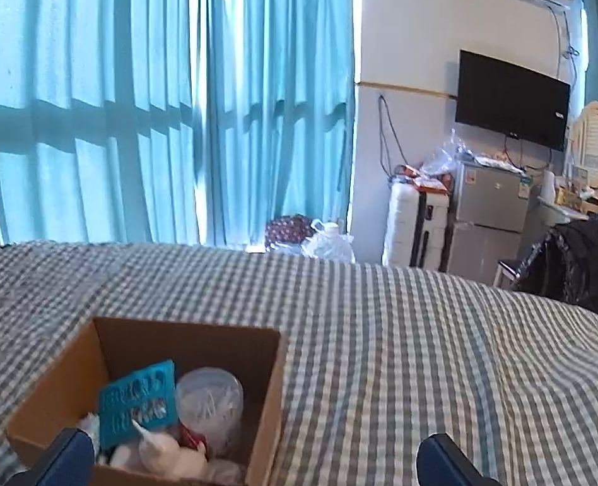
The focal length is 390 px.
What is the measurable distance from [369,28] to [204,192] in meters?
1.444

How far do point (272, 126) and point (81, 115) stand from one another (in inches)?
51.96

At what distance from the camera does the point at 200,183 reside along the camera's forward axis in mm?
2404

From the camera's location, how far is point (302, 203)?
8.248 ft

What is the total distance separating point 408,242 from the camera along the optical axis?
74.89 inches

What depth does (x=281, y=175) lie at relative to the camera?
8.063ft

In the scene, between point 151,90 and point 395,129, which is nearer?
point 151,90

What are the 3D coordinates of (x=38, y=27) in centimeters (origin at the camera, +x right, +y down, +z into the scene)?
(-77.1, -74.1, 89.0)

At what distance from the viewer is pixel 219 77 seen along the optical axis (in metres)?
2.213

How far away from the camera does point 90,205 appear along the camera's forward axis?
130.8 cm

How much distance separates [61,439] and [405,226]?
1.900m

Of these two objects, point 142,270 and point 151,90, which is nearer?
point 142,270

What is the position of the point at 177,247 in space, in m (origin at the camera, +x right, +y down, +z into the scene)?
(-0.243, 0.004, 0.761)

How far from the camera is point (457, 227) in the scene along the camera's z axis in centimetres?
187.0

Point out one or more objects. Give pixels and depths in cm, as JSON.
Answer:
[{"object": "checked bedspread", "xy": [445, 377], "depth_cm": 43.8}]

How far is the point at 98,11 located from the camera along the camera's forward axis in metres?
1.158

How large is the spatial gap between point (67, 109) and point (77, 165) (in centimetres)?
20.9

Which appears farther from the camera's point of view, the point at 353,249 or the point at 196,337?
the point at 353,249
